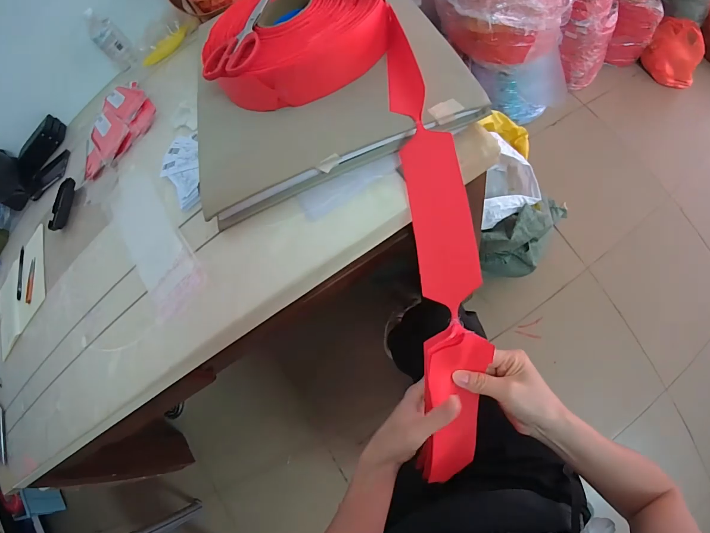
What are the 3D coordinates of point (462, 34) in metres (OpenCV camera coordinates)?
(0.274, -0.611, 0.793)

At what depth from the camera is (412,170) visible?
364mm

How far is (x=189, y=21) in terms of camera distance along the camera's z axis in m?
0.618

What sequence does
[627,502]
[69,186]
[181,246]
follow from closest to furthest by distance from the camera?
[627,502]
[181,246]
[69,186]

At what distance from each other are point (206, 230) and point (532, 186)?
2.234ft

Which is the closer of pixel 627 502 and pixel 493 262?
pixel 627 502

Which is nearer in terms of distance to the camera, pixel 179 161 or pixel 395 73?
pixel 395 73

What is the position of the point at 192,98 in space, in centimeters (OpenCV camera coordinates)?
(-28.1, -28.0, 53.3)

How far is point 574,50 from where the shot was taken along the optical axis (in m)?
0.995

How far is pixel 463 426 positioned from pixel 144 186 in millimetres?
549

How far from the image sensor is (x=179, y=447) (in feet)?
3.639

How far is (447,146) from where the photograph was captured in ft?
1.104

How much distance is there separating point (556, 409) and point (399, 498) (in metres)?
0.259

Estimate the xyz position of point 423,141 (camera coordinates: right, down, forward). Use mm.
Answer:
(68, -127, 353)

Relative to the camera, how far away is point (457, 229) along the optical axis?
1.092 ft

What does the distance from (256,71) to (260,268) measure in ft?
0.718

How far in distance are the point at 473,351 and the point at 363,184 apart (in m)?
0.209

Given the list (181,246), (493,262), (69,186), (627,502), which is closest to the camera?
(627,502)

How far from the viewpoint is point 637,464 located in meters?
0.248

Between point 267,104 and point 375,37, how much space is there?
154 mm

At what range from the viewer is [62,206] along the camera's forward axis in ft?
1.841

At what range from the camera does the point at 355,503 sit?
0.323 meters

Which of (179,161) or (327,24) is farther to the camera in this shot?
(179,161)
